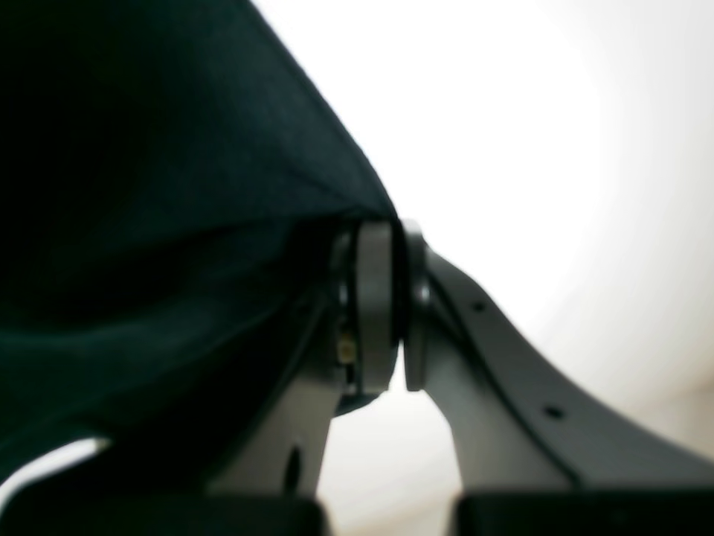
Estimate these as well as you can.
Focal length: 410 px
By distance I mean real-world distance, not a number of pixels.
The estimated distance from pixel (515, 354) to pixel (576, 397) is 1.2 cm.
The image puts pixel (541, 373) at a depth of 6.3 cm.
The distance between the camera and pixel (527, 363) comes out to 6.5 cm.
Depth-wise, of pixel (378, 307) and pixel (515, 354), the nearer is pixel (515, 354).
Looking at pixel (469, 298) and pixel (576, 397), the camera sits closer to pixel (576, 397).
